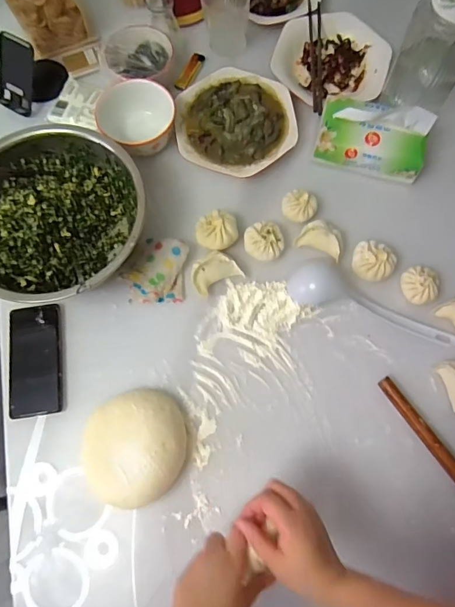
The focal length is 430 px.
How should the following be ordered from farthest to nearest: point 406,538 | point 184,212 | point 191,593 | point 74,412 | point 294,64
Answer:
point 294,64
point 184,212
point 74,412
point 406,538
point 191,593

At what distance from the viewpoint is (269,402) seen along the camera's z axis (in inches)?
24.50

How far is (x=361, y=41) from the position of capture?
0.800 m

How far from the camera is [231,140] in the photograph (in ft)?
2.378

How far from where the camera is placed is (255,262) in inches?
26.84

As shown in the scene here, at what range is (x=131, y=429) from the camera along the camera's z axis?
1.869ft

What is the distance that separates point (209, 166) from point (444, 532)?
63.6 centimetres

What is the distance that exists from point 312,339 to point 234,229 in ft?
0.691

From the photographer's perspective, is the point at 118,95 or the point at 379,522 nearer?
the point at 379,522

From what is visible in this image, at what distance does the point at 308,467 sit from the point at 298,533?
0.153 m

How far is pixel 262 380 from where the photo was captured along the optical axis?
0.632 metres

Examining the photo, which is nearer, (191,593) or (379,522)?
(191,593)

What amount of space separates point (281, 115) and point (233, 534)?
644 mm

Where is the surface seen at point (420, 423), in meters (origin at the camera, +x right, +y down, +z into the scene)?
(0.271, 0.169, 0.589)

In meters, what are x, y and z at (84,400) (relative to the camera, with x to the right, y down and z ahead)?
(-0.206, 0.141, 0.638)

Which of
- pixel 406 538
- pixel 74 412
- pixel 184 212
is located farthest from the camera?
pixel 184 212

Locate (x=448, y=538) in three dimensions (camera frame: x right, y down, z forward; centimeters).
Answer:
(28.9, 30.7, 54.5)

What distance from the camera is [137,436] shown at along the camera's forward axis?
1.851 ft

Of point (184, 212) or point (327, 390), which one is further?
point (184, 212)

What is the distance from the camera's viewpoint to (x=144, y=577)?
596 mm

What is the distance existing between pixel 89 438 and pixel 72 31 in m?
0.717

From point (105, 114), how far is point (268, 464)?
2.025 feet

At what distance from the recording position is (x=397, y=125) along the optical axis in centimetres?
66.1
